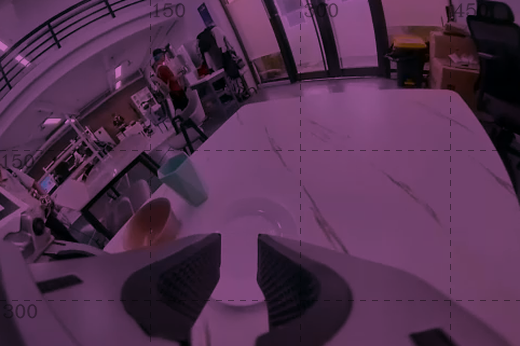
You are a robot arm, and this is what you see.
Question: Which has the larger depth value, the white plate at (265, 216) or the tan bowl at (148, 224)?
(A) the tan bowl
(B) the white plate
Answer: (A)

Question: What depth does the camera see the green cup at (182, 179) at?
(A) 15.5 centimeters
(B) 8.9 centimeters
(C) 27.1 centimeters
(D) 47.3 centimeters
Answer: (C)

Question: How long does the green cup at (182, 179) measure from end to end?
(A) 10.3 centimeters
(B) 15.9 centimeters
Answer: (A)

